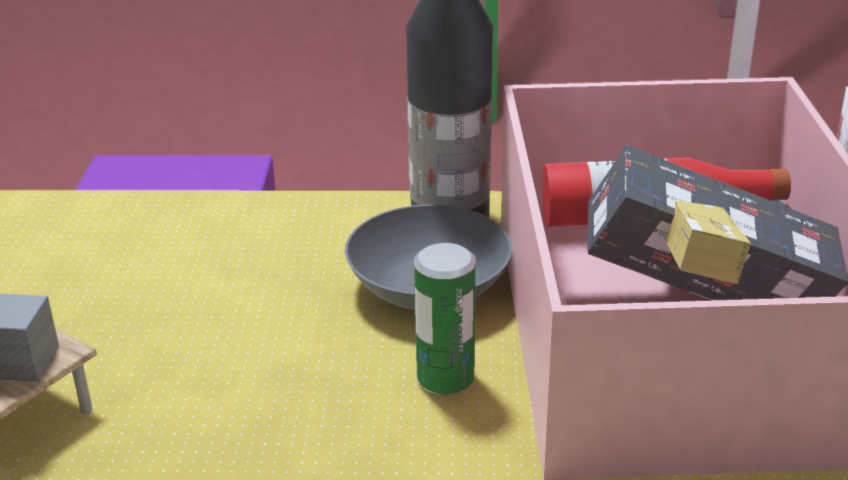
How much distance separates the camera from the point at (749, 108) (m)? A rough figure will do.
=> ~1.2 m
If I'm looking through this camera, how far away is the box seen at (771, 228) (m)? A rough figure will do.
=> ~1.0 m
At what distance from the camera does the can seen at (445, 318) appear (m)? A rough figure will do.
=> ~1.0 m
